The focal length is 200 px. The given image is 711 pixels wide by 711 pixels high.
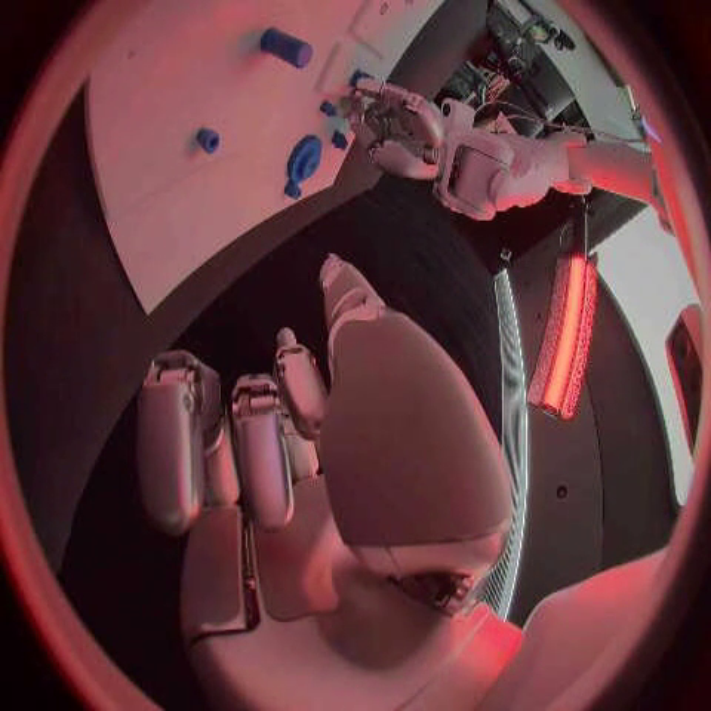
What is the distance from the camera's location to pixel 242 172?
0.157 m

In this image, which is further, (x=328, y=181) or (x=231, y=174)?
(x=328, y=181)

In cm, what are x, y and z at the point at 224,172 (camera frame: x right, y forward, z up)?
(-11.9, 13.7, 13.9)

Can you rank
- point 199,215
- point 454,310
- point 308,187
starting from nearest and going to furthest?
point 199,215 < point 308,187 < point 454,310

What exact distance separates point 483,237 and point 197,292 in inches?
118.74

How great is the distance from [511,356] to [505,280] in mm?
1100

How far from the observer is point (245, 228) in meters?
0.234

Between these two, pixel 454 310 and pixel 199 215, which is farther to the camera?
pixel 454 310

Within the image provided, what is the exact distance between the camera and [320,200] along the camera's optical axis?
1.322ft

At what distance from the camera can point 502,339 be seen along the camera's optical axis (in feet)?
5.550

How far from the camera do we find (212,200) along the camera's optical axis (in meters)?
0.149

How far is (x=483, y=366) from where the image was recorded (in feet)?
4.535

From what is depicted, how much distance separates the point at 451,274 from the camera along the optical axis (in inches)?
59.46

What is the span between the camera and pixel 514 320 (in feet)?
5.501

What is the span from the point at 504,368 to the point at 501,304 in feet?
2.714

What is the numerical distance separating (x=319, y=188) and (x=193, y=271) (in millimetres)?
265

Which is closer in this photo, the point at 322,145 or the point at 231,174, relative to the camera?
the point at 231,174

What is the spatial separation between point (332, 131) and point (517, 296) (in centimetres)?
250.9

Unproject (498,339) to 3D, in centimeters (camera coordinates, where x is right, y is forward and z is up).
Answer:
(150.8, 170.3, 12.7)

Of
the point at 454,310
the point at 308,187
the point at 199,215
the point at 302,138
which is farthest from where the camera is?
the point at 454,310

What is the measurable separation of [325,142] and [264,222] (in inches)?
5.48

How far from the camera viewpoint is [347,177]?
0.419 meters

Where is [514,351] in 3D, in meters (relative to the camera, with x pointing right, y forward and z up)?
(1.549, 1.506, 0.028)
